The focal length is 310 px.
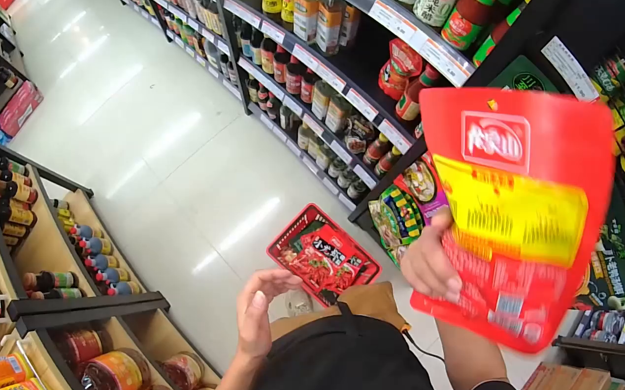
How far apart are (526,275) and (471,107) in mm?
134

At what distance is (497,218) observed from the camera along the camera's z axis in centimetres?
19.4

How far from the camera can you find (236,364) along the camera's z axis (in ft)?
1.20

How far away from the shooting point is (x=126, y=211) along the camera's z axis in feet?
4.51

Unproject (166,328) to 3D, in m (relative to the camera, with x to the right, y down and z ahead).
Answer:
(-0.627, 0.565, 1.112)

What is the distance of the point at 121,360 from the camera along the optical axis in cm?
61.6

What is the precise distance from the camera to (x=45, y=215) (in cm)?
78.2

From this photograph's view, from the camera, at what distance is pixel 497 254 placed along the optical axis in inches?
7.99

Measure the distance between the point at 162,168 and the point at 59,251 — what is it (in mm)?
768

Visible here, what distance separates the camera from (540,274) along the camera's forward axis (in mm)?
179

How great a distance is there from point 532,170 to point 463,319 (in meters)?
0.19

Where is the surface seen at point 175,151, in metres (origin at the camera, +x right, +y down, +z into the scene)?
(-0.718, -0.250, 1.497)

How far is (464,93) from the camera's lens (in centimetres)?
19.6

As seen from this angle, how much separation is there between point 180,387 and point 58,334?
0.47 metres

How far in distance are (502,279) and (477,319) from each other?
3.08 inches

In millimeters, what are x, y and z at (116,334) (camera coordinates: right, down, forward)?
(-615, 428, 739)

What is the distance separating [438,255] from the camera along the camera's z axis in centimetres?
26.3
